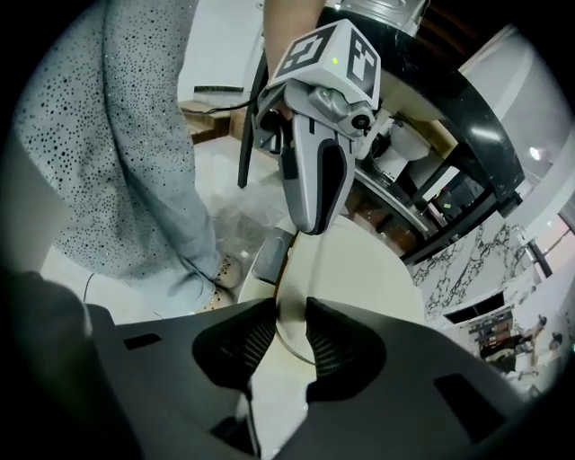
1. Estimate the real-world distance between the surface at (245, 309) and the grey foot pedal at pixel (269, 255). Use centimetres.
7.1
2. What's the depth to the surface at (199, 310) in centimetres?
37.3
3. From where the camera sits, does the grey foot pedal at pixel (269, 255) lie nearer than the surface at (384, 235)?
yes
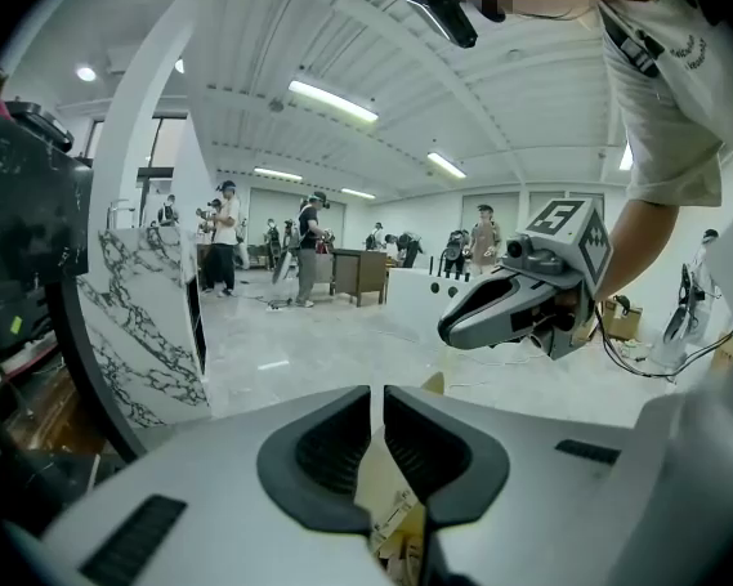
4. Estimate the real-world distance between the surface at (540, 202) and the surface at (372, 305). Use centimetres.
476.3
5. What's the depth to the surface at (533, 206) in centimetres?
357.5
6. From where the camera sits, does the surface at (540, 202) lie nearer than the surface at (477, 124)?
no
